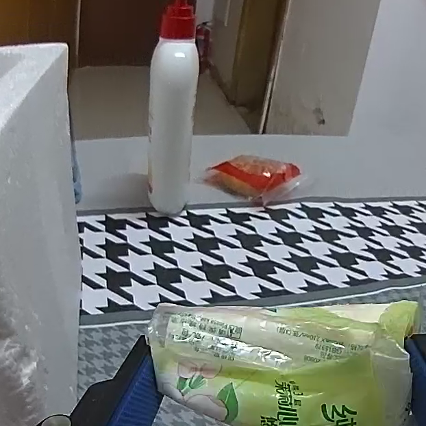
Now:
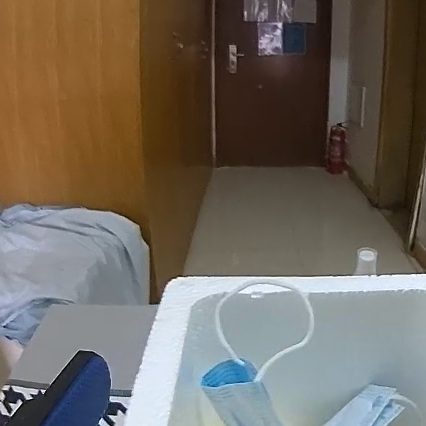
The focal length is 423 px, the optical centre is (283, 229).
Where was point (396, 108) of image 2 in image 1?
[259, 6]
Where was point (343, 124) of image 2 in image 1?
[208, 23]
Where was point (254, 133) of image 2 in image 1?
[119, 32]
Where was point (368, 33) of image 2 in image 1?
out of view
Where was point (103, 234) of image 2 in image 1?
out of view
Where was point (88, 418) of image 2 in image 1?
on the gripper
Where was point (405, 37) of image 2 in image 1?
out of view
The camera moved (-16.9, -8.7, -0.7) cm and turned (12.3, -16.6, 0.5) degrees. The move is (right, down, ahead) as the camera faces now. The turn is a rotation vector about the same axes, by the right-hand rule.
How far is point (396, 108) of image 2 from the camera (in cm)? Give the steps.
Same point in image 1: (259, 6)
Lens distortion: too large to triangulate
Estimated depth ≈ 267.4 cm
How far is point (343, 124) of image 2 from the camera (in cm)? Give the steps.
Same point in image 1: (208, 23)
Lens distortion: too large to triangulate
Estimated depth ≈ 375.0 cm
